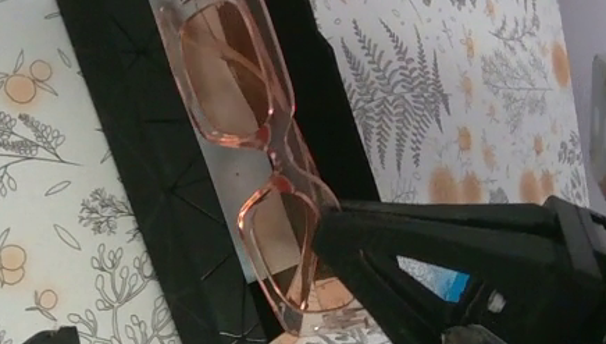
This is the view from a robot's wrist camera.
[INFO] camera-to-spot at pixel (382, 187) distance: 38 centimeters
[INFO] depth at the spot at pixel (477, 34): 50 centimeters
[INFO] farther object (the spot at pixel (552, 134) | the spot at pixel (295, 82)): The spot at pixel (552, 134)
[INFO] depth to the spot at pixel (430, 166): 42 centimeters
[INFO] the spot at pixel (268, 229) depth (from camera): 23 centimeters
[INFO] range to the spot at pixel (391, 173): 38 centimeters
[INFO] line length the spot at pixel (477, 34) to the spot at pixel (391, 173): 18 centimeters
